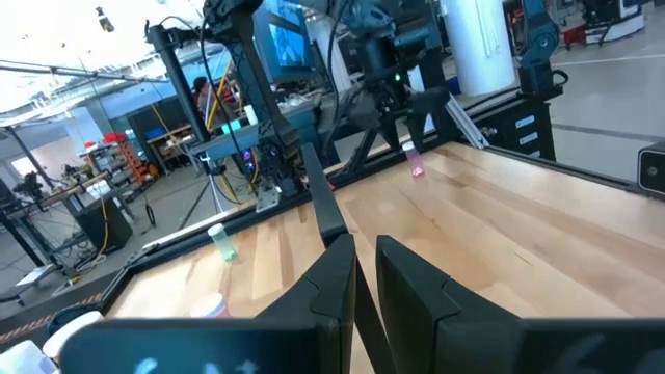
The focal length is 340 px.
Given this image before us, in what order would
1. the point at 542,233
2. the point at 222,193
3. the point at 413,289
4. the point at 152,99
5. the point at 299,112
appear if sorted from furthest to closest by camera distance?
the point at 152,99, the point at 222,193, the point at 299,112, the point at 542,233, the point at 413,289

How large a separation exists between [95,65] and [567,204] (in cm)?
505.6

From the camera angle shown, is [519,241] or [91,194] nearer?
[519,241]

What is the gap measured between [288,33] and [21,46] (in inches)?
172.07

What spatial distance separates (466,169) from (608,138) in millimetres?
2325

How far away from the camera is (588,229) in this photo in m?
0.335

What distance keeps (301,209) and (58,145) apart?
466.1 centimetres

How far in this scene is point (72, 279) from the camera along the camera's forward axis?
3244mm

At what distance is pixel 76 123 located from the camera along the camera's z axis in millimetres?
4059

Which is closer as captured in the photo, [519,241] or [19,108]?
[519,241]

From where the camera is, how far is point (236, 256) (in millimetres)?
582

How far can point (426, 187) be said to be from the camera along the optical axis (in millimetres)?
556

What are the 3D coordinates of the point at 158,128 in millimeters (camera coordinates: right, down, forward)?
(-2339, -824, 4421)

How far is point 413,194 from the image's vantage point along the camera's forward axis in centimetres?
54.9

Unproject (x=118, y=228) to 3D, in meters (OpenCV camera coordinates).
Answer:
(-2.319, 0.402, 3.575)

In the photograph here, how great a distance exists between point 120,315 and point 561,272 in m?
0.605

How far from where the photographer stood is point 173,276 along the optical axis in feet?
1.960

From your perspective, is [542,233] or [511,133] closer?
[542,233]

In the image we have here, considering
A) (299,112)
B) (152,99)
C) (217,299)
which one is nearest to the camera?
(217,299)

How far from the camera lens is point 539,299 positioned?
11.04 inches

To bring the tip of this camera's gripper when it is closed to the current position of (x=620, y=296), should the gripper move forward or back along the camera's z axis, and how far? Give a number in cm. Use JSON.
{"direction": "forward", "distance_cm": 14.8}

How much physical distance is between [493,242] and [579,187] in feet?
0.463

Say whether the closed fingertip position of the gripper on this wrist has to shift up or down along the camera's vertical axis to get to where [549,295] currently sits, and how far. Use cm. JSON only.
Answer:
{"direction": "down", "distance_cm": 7.0}

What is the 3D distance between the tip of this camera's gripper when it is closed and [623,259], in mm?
302

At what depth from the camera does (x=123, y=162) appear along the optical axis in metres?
4.290

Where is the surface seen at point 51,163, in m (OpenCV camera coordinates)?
(-3.360, -0.319, 3.935)

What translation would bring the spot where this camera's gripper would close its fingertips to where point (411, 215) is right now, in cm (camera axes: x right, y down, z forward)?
(10.1, 1.7, 37.9)
